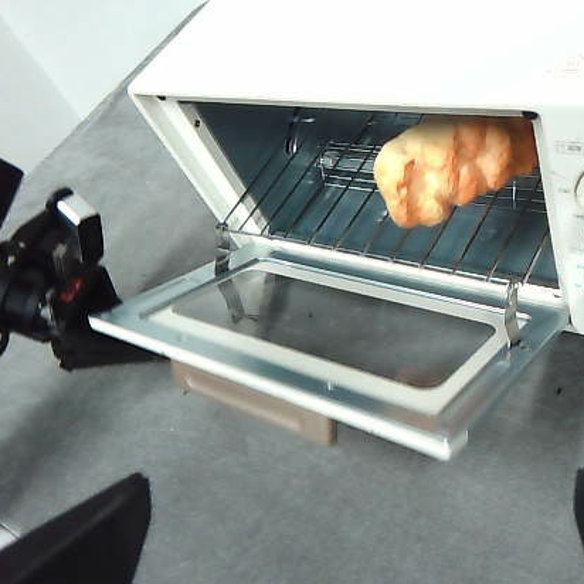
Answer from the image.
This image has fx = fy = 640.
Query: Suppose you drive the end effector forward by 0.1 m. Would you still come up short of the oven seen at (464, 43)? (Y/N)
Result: Y.
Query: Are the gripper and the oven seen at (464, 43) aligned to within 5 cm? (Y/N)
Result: N.
